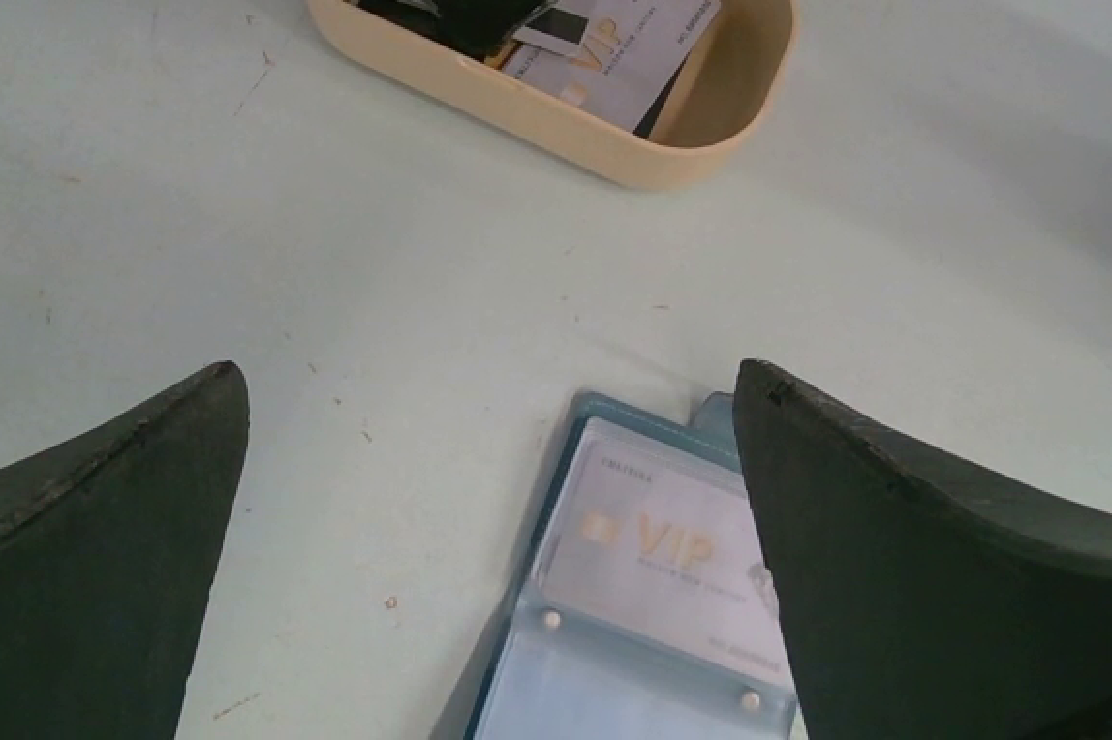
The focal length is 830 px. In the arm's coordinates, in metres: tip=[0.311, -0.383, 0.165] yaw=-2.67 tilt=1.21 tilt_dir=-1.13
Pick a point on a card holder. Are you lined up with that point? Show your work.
Card holder: at (640, 653)
Spot straight below the gripper: (459, 469)
Error right in the picture ≈ 0.059 m
Error up in the picture ≈ -0.060 m
Picture right, in the arm's axes = (cos(yaw), sin(yaw)) = (cos(-2.67), sin(-2.67)) = (-0.891, -0.454)
Picture up, in the arm's axes = (-sin(yaw), cos(yaw)) = (0.454, -0.891)
Move = error right × picture right + error up × picture up = 0.059 × (-0.891, -0.454) + (-0.060) × (0.454, -0.891) = (-0.080, 0.027) m
Target = tip + move = (0.311, -0.383) + (-0.080, 0.027) = (0.231, -0.356) m
Length of the move = √((-0.080)² + 0.027²) = 0.084 m
Lined up (within 0.02 m)? 0.084 ≥ 0.02, so no
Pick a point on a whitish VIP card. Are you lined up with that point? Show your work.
Whitish VIP card: at (649, 566)
Spot straight below the gripper: (459, 469)
Error right in the picture ≈ 0.064 m
Error up in the picture ≈ -0.034 m
Picture right, in the arm's axes = (cos(yaw), sin(yaw)) = (cos(-2.67), sin(-2.67)) = (-0.891, -0.454)
Picture up, in the arm's axes = (-sin(yaw), cos(yaw)) = (0.454, -0.891)
Move = error right × picture right + error up × picture up = 0.064 × (-0.891, -0.454) + (-0.034) × (0.454, -0.891) = (-0.072, 0.001) m
Target = tip + move = (0.311, -0.383) + (-0.072, 0.001) = (0.239, -0.382) m
Length of the move = √((-0.072)² + 0.001²) = 0.072 m
Lined up (within 0.02 m)? 0.072 ≥ 0.02, so no
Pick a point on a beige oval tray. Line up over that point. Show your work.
Beige oval tray: at (731, 72)
Spot straight below the gripper: (459, 469)
Error right in the picture ≈ 0.105 m
Error up in the picture ≈ 0.151 m
Picture right, in the arm's axes = (cos(yaw), sin(yaw)) = (cos(-2.67), sin(-2.67)) = (-0.891, -0.454)
Picture up, in the arm's axes = (-sin(yaw), cos(yaw)) = (0.454, -0.891)
Move = error right × picture right + error up × picture up = 0.105 × (-0.891, -0.454) + 0.151 × (0.454, -0.891) = (-0.025, -0.182) m
Target = tip + move = (0.311, -0.383) + (-0.025, -0.182) = (0.286, -0.565) m
Length of the move = √((-0.025)² + (-0.182)²) = 0.184 m
Lined up before moving (within 0.02 m)? 0.184 ≥ 0.02, so no
